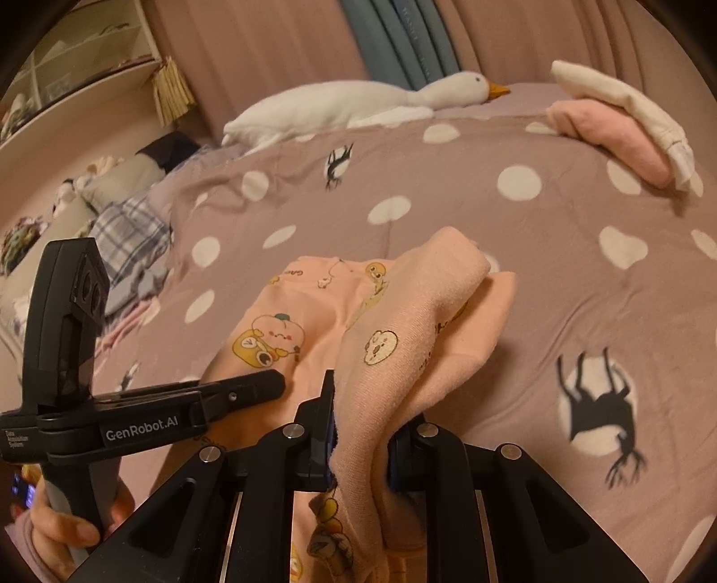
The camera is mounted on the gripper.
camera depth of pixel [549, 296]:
0.20 meters
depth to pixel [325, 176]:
0.49 meters
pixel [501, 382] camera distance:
0.17 meters
